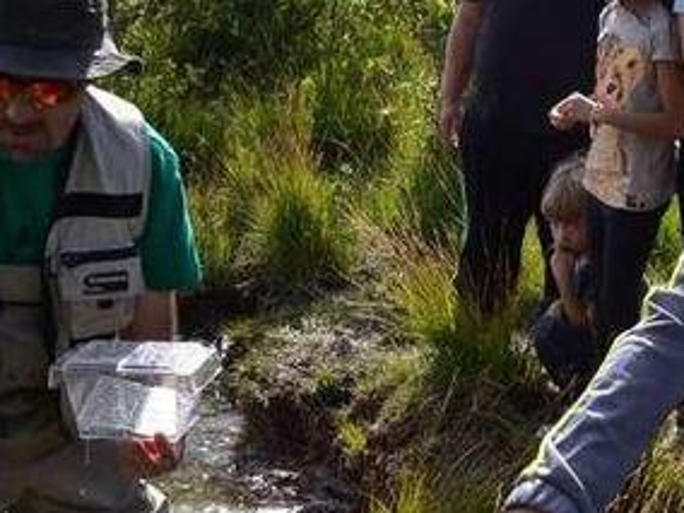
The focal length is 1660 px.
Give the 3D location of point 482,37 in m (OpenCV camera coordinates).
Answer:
(0.50, -0.77, 5.85)

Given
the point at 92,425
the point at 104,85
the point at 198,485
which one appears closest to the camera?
the point at 92,425

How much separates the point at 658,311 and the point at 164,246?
143cm

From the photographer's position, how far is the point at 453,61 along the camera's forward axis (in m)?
6.19

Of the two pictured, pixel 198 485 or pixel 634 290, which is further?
pixel 198 485

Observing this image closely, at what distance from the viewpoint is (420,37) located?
32.3 ft

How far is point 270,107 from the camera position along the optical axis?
8.75 meters

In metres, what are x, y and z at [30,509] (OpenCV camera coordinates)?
(-0.66, 0.54, 3.61)

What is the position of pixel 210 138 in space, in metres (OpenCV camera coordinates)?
(-0.66, -0.60, 8.69)

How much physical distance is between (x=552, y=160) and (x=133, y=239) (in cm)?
265

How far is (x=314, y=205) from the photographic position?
24.2ft

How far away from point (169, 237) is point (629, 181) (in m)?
1.96

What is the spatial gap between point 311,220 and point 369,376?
126 cm

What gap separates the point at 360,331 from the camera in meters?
6.68

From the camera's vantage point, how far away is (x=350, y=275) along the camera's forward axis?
7.10 meters

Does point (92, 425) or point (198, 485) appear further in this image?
point (198, 485)

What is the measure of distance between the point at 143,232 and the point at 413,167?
4319 millimetres

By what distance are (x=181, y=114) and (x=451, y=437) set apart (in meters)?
3.82

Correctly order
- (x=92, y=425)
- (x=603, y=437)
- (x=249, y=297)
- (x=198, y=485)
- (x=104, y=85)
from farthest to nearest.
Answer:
1. (x=104, y=85)
2. (x=249, y=297)
3. (x=198, y=485)
4. (x=92, y=425)
5. (x=603, y=437)

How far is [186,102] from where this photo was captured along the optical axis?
9348mm

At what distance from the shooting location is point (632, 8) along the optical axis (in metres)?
5.07

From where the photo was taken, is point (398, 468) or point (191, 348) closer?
point (191, 348)

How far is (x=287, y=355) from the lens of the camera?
6.66 m
